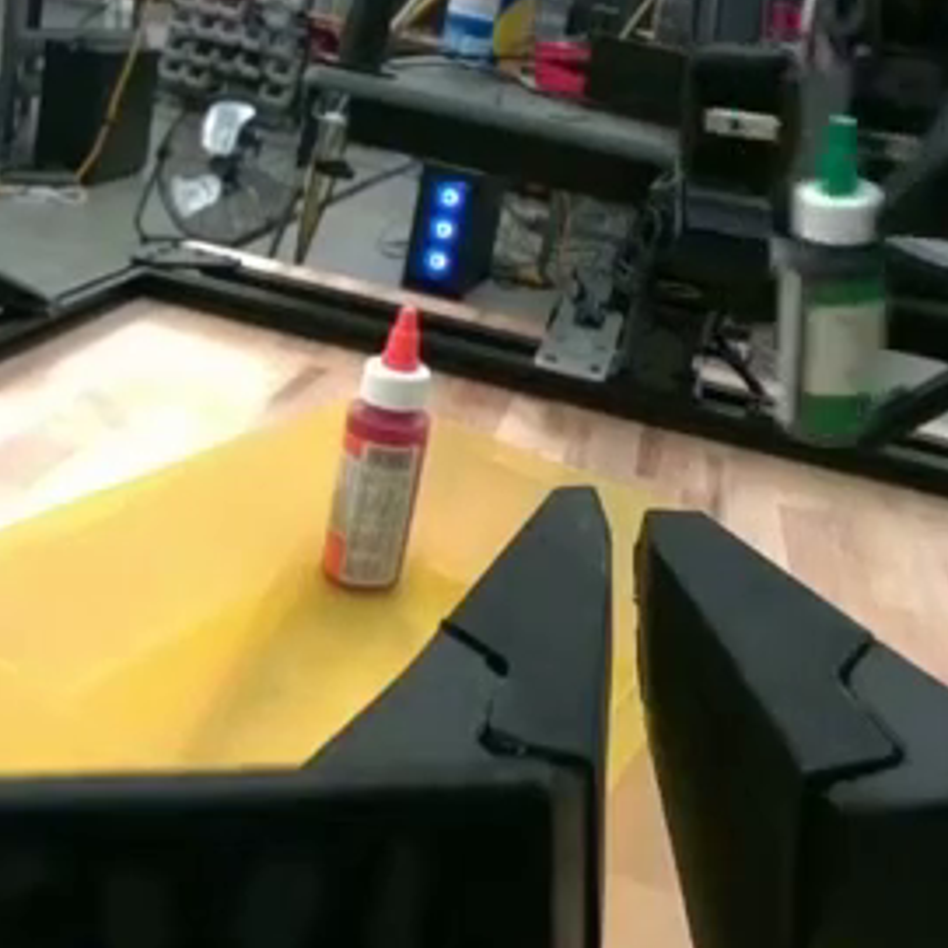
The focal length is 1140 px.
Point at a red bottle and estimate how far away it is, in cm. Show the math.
Location: (386, 428)
Edge pixels: (343, 441), (426, 455)
Size in the image = √((426 - 343)² + (455 - 441)²) = 84 px
True size ≈ 3.5 cm
Depth = focal length × true size / size in the image = 1140 × 3.5 / 84 = 47.5 cm
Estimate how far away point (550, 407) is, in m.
0.900
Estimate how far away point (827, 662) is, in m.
0.072
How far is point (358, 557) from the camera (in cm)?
49.1
